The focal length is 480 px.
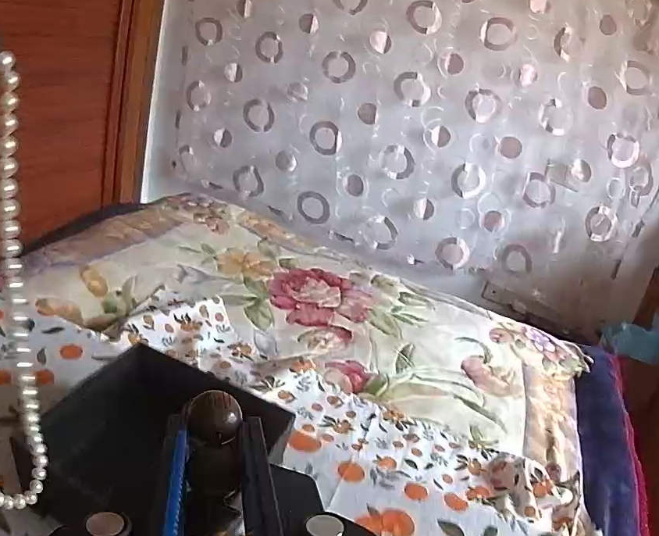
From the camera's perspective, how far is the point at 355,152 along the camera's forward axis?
6.746ft

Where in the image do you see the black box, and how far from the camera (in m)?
[131, 420], 0.312 m

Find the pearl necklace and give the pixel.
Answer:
(15, 288)

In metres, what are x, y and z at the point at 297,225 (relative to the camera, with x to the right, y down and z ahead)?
(-0.144, -0.197, 2.228)

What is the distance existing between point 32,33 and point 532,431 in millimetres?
1382

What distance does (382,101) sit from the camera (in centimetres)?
195.8

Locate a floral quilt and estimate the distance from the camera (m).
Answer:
(295, 295), 1.169 m

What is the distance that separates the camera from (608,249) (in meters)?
1.842

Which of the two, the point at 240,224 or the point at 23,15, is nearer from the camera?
the point at 23,15

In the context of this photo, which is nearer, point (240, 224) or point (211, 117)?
point (240, 224)

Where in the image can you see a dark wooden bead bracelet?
(213, 412)

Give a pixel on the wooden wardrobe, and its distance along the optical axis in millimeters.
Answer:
[30, 22], 822 millimeters

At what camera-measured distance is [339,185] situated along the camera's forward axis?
2123 mm

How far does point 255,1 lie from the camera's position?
193.1 centimetres

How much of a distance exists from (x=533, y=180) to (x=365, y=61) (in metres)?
0.852

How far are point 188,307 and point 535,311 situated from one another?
5.342ft

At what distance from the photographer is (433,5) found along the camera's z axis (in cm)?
176.5

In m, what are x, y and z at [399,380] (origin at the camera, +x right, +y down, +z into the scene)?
(0.144, 0.217, 0.936)

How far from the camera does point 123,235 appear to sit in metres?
1.118

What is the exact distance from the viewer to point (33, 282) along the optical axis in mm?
787

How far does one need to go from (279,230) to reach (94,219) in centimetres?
56.6

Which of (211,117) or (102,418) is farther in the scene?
(211,117)
